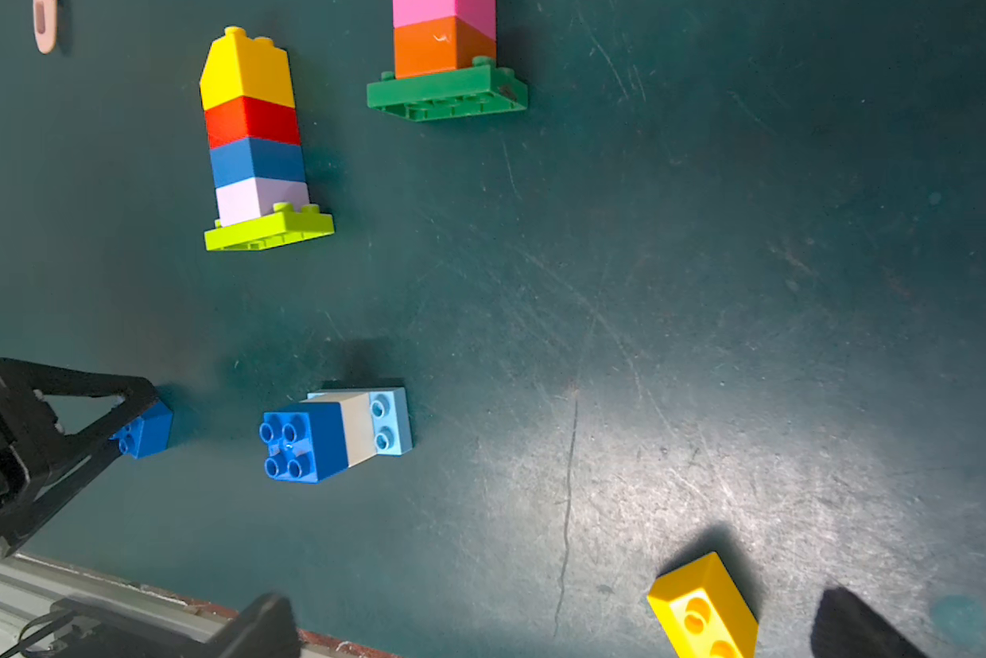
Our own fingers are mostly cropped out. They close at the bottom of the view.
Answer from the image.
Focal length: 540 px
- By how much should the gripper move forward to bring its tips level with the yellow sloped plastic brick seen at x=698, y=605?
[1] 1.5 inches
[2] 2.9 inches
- [2] 2.9 inches
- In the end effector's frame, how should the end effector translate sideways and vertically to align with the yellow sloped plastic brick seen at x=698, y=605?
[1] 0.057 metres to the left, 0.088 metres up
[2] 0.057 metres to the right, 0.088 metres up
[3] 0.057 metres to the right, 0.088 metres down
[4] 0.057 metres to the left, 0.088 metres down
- [3] 0.057 metres to the right, 0.088 metres down
